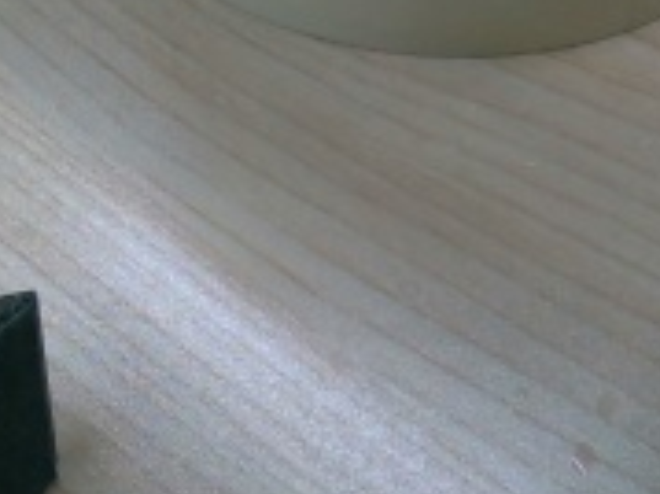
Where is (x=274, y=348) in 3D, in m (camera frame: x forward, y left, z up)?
(0.106, 0.007, -0.014)

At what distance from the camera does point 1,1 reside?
5.44 inches

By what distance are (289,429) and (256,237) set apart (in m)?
0.028

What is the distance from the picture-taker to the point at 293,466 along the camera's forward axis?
0.099 meters

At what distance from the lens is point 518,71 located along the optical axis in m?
0.128

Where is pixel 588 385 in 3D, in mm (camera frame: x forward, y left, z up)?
(103, -33, -18)

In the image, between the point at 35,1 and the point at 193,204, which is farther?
the point at 35,1

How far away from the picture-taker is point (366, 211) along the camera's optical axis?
4.58 inches

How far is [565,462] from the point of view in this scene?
0.098 m

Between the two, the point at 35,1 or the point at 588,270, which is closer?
the point at 588,270

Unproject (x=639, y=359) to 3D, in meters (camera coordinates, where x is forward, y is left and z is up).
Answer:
(0.104, -0.041, -0.015)

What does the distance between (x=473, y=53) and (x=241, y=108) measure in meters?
0.038

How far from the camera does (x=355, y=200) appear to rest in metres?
0.117

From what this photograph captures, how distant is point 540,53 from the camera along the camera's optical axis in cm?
13.0

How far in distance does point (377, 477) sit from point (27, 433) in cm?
4.1

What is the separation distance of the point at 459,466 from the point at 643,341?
3.1cm

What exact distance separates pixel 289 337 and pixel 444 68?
0.170 ft

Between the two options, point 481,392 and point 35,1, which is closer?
point 481,392

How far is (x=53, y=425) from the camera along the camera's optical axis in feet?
0.333

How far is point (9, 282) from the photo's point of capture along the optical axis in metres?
0.112

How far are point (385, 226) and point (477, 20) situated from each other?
3.5cm
